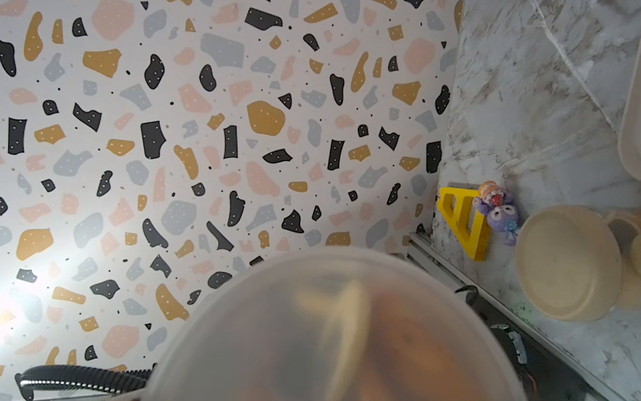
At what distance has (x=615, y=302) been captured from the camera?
0.273 metres

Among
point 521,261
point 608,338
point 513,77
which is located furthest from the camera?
point 513,77

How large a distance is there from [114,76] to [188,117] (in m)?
0.119

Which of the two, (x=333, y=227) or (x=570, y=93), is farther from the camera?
(x=333, y=227)

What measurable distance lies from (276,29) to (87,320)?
1.823 ft

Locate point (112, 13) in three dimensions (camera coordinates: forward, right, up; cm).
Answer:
(60.2, -31.2, 26.2)

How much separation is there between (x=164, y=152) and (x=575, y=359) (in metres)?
0.624

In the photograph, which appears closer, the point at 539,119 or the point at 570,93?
the point at 570,93

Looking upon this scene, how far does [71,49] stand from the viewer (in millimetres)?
605

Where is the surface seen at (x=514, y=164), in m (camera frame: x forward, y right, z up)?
(0.500, 0.250, 0.043)

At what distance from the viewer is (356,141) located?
0.718 meters

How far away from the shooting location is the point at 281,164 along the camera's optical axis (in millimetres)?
703

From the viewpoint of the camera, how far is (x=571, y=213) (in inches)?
11.23

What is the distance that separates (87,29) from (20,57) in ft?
0.332

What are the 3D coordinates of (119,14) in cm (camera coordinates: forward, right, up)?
(60.5, -30.2, 26.2)

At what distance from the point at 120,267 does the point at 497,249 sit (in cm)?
60.0

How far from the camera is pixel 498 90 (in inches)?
20.94

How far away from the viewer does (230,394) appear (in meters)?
0.084

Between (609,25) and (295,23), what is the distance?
44.2cm

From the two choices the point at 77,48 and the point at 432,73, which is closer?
the point at 77,48

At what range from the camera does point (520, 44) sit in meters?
0.492

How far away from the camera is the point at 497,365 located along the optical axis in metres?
0.085

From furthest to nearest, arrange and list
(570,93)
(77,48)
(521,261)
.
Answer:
(77,48), (570,93), (521,261)
